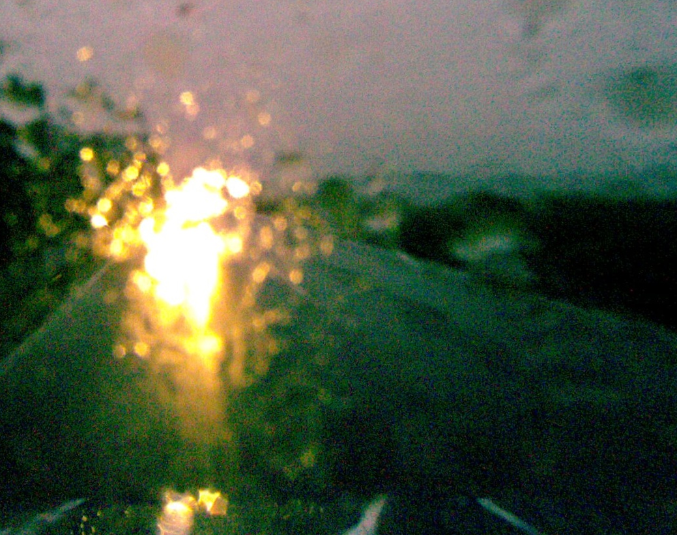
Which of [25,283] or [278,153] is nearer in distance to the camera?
[278,153]

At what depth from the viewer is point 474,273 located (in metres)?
13.5

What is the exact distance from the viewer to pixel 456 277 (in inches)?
504

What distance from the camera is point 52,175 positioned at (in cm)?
2932

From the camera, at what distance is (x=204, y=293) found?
31.2 feet

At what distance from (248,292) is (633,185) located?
25.4ft

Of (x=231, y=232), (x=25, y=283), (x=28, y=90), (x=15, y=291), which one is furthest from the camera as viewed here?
(x=28, y=90)

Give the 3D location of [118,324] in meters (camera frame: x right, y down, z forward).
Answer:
(-2.81, 0.78, 7.36)

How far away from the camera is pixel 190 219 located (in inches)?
1061

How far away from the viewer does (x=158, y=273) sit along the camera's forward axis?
11.9 m

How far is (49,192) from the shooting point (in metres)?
29.9

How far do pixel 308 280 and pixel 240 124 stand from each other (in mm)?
8791

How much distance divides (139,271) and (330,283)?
407cm

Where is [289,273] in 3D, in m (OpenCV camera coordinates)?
(-1.02, 0.13, 12.09)

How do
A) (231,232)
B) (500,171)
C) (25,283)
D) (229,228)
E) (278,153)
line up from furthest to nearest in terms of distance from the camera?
(229,228) > (231,232) > (25,283) > (278,153) > (500,171)

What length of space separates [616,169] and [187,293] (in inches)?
304

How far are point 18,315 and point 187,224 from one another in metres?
19.0

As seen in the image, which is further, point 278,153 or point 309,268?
point 309,268

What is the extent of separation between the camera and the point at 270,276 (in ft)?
38.3

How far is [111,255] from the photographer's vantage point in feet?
52.3

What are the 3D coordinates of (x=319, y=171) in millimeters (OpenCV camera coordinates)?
(-90, -416, 2633)

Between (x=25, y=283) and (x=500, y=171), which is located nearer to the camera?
(x=500, y=171)

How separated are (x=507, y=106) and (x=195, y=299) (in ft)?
23.5
